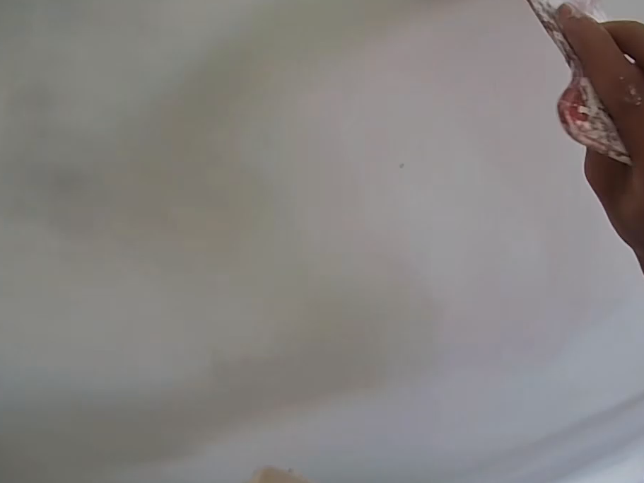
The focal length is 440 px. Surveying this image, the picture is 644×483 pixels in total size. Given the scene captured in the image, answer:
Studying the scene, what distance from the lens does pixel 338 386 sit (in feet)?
1.470

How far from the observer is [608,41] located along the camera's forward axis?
122 mm

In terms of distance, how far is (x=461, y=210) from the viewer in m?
0.298

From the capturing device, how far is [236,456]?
0.520 metres

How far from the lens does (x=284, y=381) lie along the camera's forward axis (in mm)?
425

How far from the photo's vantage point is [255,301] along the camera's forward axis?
1.105 feet

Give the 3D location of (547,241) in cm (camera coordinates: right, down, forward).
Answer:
(18.4, -0.2, 32.4)

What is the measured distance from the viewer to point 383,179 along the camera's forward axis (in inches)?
10.82

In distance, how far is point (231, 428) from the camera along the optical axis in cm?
47.6

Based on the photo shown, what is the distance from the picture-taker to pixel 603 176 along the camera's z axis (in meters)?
0.159
